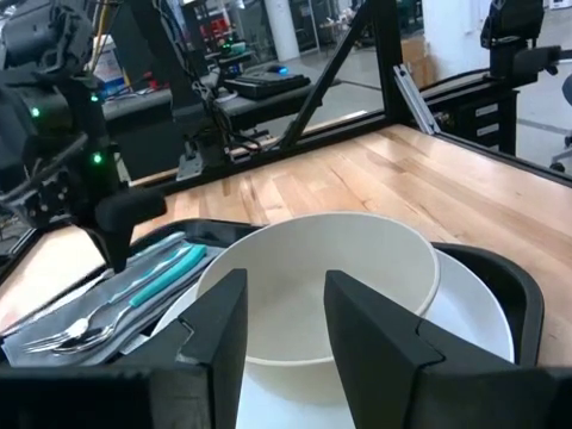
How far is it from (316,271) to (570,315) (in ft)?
0.59

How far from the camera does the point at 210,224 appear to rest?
1.662ft

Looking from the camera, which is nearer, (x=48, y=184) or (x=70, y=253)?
(x=48, y=184)

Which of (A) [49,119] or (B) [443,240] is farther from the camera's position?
(B) [443,240]

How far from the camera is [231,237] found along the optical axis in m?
0.48

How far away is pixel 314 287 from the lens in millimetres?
342

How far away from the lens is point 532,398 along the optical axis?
4.0 cm

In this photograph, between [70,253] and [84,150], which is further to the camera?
[70,253]

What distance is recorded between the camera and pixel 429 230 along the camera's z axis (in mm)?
412

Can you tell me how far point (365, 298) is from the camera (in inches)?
3.41

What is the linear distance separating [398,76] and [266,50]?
159.64 inches

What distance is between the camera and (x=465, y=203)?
0.45 meters

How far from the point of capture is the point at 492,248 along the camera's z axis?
36.4 cm

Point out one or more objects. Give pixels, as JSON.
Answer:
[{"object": "bowl", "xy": [343, 268]}]

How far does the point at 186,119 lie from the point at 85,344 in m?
0.43

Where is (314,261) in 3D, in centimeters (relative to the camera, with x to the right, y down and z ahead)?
(2.4, 4.1, 34.1)

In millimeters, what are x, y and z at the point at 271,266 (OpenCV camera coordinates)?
(-14, 45, 336)

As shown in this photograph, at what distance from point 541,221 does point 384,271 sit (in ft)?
0.61
